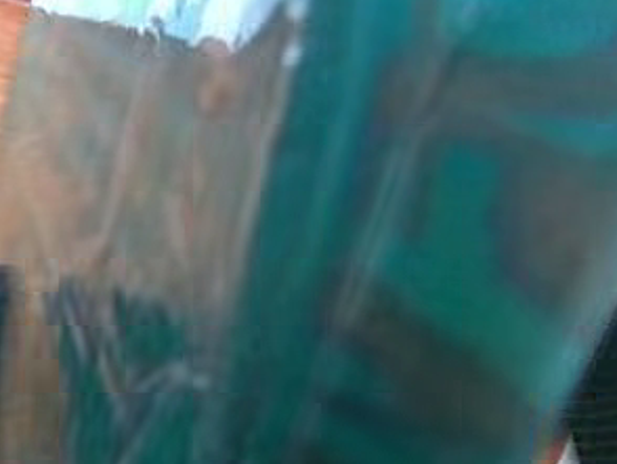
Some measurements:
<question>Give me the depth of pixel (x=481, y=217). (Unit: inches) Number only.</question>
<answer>2.3</answer>
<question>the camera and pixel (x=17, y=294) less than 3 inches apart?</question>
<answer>No.</answer>
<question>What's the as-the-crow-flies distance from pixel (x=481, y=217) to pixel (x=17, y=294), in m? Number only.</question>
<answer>0.078</answer>
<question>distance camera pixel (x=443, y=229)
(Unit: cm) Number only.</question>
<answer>5.7</answer>
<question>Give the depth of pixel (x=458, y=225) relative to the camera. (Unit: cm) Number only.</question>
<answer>5.7</answer>
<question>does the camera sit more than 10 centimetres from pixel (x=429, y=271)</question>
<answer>No.</answer>
